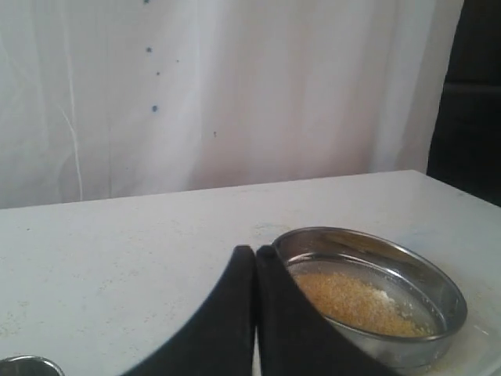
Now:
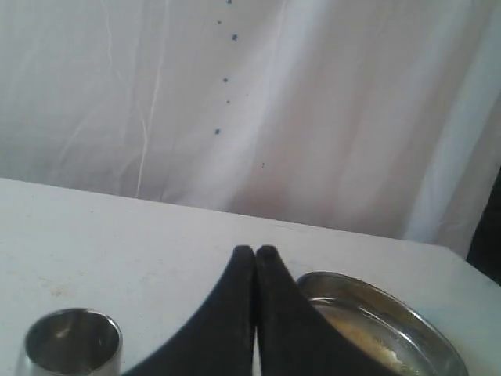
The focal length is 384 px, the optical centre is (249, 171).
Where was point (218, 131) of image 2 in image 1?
[155, 108]
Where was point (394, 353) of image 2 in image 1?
[384, 293]
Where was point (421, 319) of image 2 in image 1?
[406, 251]
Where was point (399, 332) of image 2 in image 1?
[386, 269]
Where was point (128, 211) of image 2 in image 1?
[73, 218]
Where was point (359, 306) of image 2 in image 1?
[341, 253]
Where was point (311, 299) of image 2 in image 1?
[291, 260]
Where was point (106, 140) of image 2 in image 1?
[28, 146]
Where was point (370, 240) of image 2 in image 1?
[339, 181]
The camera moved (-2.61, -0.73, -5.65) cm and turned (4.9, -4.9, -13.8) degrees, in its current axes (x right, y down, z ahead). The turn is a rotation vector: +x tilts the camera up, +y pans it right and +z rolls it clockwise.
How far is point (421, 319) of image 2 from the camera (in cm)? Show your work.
In image 1: (406, 251)
Lens distortion: small
Corrected for the turn = (406, 251) rotated by (-4.9, 4.9, 13.8) degrees = (421, 331)
Disparity in y = 331 - 319 = 12 px
Pixels from centre = 331 - 171 = 160 px
Depth = (focal length * move down - pixels from centre * move ahead) / disparity = (384 * (-0.73) - 160 * (-5.65)) / 12 = (-280.32 - (-904)) / 12 = 623.68 / 12 = 52.0 cm
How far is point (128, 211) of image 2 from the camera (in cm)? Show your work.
In image 1: (73, 218)
Lens distortion: small
Corrected for the turn = (73, 218) rotated by (-4.9, 4.9, 13.8) degrees = (100, 211)
Disparity in x = 100 - 128 = -28 px
Pixels from centre = 100 - 249 = -149 px
Depth = (focal length * move right - pixels from centre * move ahead) / disparity = (384 * (-2.61) - (-149) * (-5.65)) / (-28) = (-1002.24 - 841.85) / (-28) = -1844.09 / (-28) = 65.9 cm
